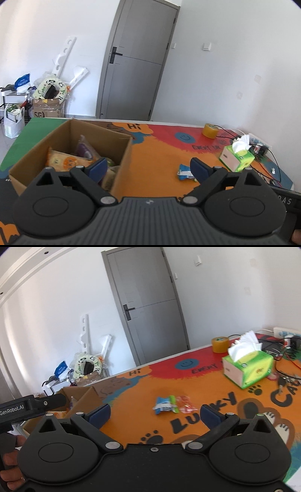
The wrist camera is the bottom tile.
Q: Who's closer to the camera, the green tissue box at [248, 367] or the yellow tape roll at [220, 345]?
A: The green tissue box
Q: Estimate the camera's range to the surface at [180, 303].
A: 1.80 meters
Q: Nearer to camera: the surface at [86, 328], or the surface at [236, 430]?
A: The surface at [236, 430]
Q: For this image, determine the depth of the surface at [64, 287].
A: 1.44 meters
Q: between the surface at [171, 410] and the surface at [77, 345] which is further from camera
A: The surface at [77, 345]
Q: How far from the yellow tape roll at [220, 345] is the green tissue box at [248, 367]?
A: 0.26 meters
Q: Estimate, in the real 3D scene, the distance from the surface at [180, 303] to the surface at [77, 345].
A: 1.59 meters
